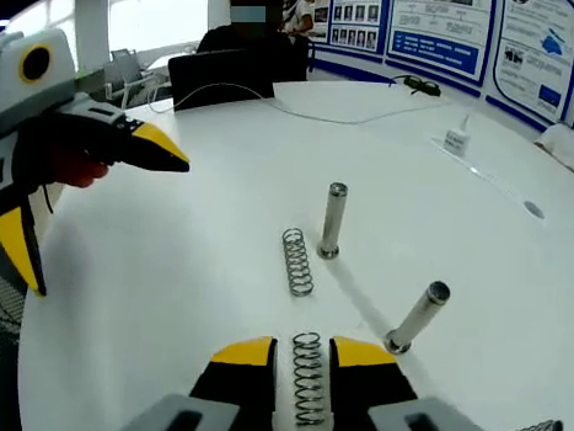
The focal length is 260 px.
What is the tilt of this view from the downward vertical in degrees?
about 50°

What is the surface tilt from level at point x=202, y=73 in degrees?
about 72°

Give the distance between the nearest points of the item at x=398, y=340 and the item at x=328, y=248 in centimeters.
about 7cm

